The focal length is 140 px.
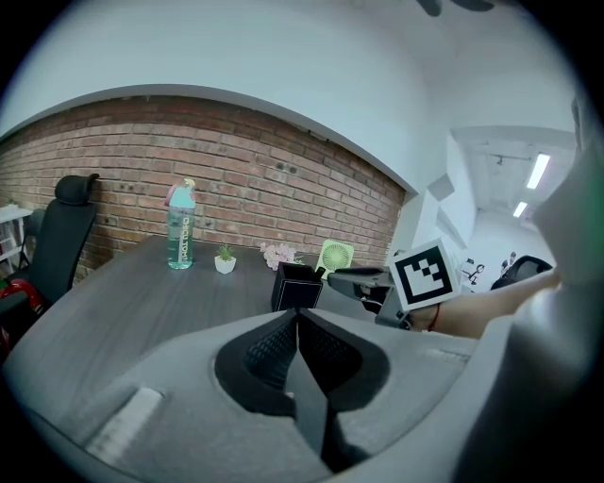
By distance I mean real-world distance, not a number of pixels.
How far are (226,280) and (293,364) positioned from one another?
1.020ft

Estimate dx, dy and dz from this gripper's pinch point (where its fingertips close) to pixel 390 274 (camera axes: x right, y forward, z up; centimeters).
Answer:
(12.1, 7.6, 0.3)

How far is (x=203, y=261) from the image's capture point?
1.518ft

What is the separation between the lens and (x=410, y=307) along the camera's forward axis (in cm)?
12.9

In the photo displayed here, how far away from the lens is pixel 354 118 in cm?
61.3

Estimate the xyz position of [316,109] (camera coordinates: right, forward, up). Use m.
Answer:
(0.069, 0.533, 0.616)

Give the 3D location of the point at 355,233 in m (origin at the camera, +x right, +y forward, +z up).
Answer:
(0.392, 1.011, 0.047)

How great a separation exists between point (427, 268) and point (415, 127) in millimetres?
1453

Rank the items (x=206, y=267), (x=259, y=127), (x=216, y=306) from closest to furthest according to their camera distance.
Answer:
1. (x=216, y=306)
2. (x=206, y=267)
3. (x=259, y=127)

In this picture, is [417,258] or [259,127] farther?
[259,127]

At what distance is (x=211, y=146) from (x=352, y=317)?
890mm

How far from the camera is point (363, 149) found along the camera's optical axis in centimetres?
68.9

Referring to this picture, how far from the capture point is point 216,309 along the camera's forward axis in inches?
11.18

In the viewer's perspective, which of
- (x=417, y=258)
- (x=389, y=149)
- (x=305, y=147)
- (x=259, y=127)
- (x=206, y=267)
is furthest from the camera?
(x=389, y=149)

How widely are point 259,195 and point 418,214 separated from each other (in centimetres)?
126.3

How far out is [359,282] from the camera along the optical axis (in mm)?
190

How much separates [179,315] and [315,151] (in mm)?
898

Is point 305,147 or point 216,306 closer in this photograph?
point 216,306

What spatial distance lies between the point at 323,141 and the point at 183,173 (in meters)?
0.75

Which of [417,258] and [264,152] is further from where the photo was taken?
[264,152]

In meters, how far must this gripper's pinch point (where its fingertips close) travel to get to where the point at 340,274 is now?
0.14

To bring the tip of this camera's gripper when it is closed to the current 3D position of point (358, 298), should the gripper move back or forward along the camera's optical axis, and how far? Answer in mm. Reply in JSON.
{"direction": "forward", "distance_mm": 82}

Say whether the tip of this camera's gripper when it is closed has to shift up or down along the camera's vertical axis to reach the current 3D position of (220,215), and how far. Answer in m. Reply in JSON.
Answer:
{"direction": "up", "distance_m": 0.173}

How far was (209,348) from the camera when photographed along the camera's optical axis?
0.172ft

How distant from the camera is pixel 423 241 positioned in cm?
112.5

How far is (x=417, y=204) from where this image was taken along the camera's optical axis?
1.03 meters

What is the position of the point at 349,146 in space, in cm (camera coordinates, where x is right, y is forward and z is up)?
(27.0, 70.2, 53.0)
